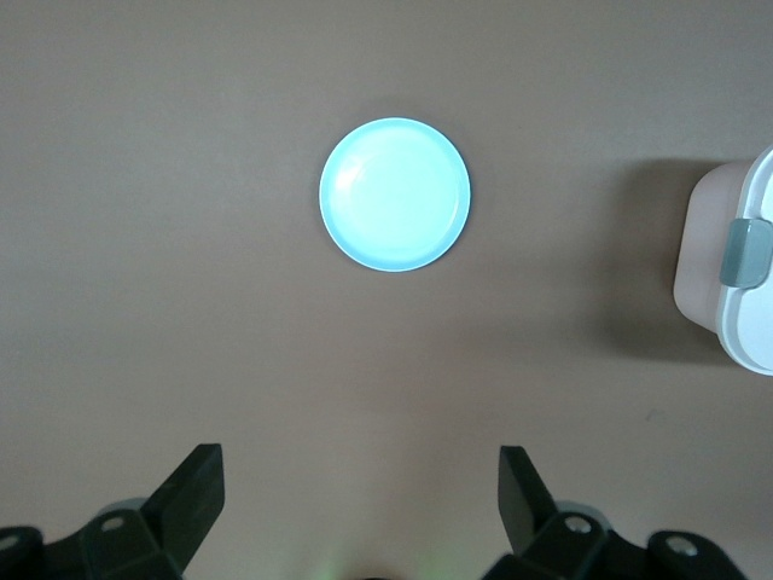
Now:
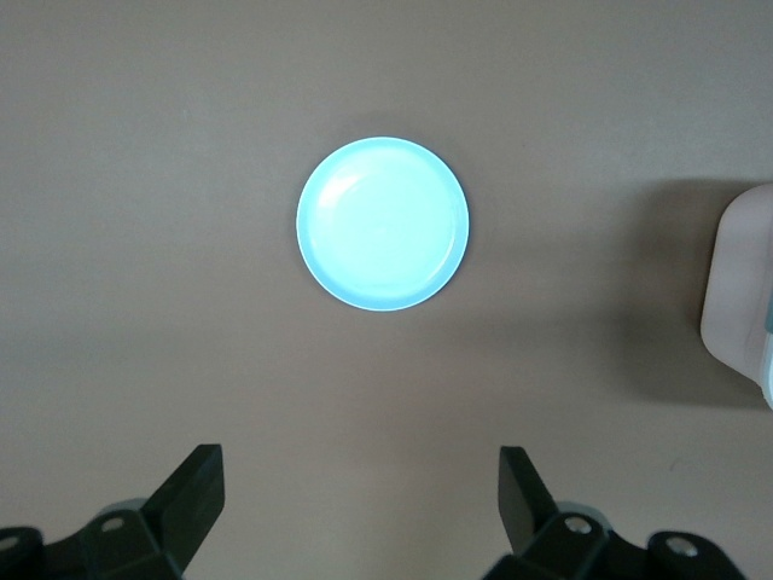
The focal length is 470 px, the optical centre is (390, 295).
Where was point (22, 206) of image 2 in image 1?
[77, 176]
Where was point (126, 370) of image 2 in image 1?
[164, 324]
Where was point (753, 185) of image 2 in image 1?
[719, 164]
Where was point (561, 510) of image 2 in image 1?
on the gripper
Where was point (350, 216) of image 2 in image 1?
[366, 188]
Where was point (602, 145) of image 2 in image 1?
[587, 128]
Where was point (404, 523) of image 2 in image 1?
[408, 465]
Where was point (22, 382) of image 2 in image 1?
[72, 334]
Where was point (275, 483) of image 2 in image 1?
[295, 428]
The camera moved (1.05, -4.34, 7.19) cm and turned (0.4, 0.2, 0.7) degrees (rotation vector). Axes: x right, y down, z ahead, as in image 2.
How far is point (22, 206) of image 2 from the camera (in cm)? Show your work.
Match in image 1: (77, 176)
Lens distortion: small
With the camera's turn undone = (77, 176) rotated by (-0.4, -0.2, -0.7) degrees = (74, 183)
Shift in x = 74 - 22 = 52 px
Pixels from centre = 74 - 390 = -316 px
Depth = (focal length * move right - pixels from centre * move ahead) / shift = (470 * 1.05 - (-316) * 7.19) / 52 = (493.5 - (-2272.04)) / 52 = 2765.54 / 52 = 53.2 cm
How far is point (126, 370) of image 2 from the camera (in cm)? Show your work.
Match in image 1: (164, 324)
Lens distortion: small
With the camera's turn undone = (164, 324) rotated by (-0.4, -0.2, -0.7) degrees = (162, 330)
Shift in y = 330 - 370 = -40 px
Pixels from centre = 330 - 295 = 35 px
Depth = (focal length * move down - pixels from centre * move ahead) / shift = (470 * (-4.34) - 35 * 7.19) / (-40) = (-2039.8 - 251.65) / (-40) = -2291.45 / (-40) = 57.3 cm
